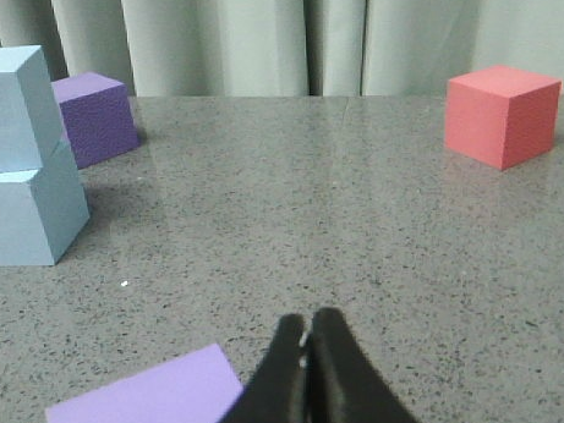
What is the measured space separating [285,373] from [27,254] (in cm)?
34.0

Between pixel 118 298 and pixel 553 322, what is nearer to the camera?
pixel 553 322

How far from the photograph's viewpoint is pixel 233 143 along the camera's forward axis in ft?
1.784

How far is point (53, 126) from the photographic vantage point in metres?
0.401

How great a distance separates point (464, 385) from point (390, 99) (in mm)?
392

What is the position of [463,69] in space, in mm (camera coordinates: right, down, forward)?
(190, -150, 622)

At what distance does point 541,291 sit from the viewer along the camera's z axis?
13.03 inches

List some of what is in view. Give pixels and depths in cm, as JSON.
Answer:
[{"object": "lilac cube", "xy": [148, 419], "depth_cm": 20.1}]

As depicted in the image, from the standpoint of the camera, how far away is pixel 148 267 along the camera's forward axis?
0.383 metres

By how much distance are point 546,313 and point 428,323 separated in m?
0.062

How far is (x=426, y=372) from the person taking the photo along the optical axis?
0.286 metres

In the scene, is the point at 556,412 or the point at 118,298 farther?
the point at 118,298

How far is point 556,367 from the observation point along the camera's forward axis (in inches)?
11.11

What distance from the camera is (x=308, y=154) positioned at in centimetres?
51.3

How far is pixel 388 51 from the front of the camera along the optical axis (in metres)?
0.607

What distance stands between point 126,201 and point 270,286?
0.163 m

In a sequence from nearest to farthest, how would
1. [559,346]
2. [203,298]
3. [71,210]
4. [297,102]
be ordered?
[559,346]
[203,298]
[71,210]
[297,102]

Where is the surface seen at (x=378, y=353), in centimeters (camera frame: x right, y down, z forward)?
(4.8, 7.1, 30.0)
